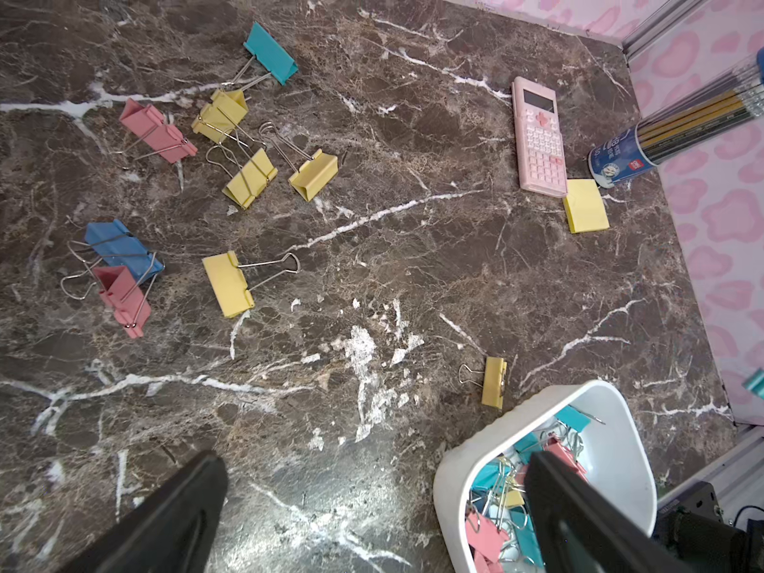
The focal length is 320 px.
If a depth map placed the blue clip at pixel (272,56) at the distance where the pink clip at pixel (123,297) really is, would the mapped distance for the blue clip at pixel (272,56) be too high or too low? Too low.
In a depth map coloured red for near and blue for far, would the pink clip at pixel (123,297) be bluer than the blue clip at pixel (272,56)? No.
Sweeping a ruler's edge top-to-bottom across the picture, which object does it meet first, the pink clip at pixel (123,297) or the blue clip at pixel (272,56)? The blue clip.
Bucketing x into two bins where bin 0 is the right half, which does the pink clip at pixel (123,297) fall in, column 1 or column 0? Column 1.
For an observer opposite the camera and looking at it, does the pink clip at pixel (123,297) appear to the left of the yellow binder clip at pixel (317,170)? No.
